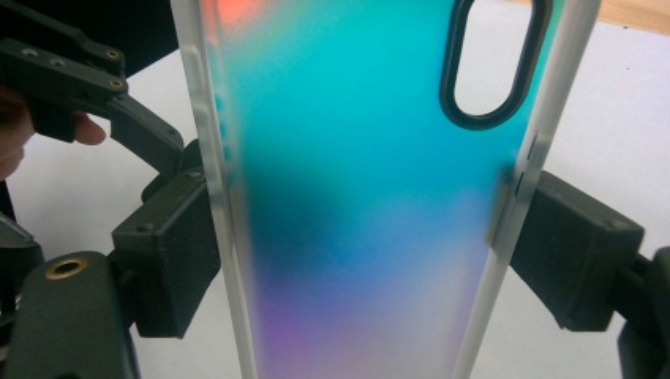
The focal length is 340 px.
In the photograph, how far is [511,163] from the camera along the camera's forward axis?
7.7 centimetres

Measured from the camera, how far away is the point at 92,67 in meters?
0.162

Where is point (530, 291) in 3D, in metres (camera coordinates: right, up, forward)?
(0.106, -0.055, 0.184)

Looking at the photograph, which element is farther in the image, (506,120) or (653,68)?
(653,68)

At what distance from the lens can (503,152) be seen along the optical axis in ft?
0.246

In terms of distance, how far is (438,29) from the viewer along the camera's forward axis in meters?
0.063

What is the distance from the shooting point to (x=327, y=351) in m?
0.096

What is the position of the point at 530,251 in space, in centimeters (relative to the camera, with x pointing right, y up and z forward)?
(4.8, -1.6, 8.4)

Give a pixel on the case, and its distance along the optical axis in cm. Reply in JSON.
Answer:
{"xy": [356, 196], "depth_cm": 7.9}

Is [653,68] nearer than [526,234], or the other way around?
[526,234]

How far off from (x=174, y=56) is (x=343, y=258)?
447mm

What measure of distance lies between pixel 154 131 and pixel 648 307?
0.558 feet

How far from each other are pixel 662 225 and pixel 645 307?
0.576 feet

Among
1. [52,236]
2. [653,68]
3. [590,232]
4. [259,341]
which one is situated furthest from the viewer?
[52,236]

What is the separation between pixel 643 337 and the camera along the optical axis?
6.5cm

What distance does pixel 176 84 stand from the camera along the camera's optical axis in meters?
0.394

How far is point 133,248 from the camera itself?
0.212ft

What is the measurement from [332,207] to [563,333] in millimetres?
160
